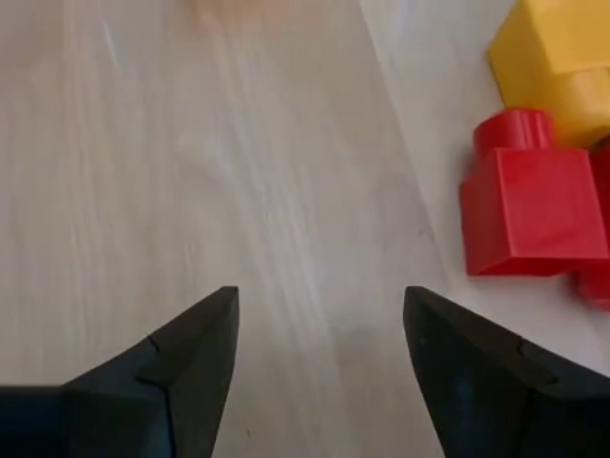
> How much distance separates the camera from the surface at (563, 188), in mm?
The surface at (563, 188) sits about 135 millimetres away.
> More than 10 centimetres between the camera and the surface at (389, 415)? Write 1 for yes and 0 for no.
1
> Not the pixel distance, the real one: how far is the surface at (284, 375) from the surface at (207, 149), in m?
0.096 metres
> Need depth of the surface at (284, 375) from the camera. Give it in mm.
It's roughly 145 millimetres from the lens.
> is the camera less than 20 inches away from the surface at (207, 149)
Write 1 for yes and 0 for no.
1
